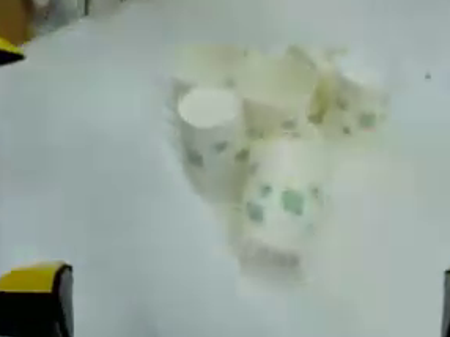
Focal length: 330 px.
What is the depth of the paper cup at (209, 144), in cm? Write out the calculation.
Physical size ≈ 5.2 cm
Edge pixels: (183, 148), (245, 139)
Size in pixels = √((245 - 183)² + (148 - 139)²) = 63 px
Distance from the camera = focal length × physical size / size in pixels = 330 × 5.2 / 63 = 27.2 cm
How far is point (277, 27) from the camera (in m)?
0.516
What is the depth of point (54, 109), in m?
0.390
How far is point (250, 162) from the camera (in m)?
0.254
